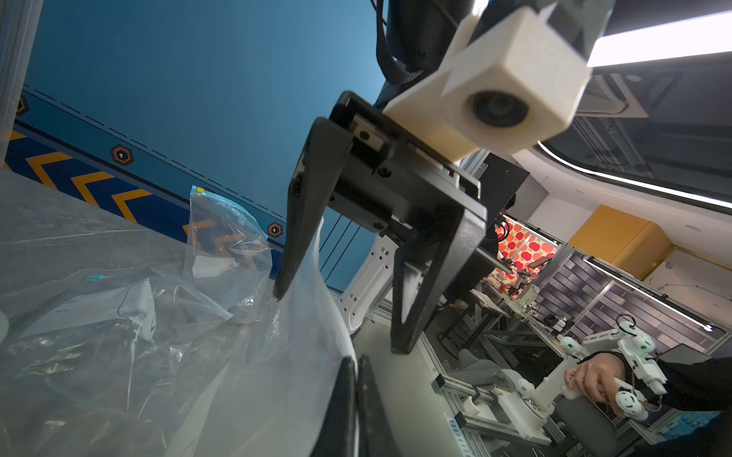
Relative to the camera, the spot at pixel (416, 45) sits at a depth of 17 cm.
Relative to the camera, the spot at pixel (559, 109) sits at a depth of 9 cm.
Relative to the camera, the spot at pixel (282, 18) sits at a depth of 57 cm.
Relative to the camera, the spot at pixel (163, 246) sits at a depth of 60 cm.
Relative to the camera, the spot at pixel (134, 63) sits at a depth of 55 cm.
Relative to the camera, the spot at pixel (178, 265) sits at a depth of 58 cm.
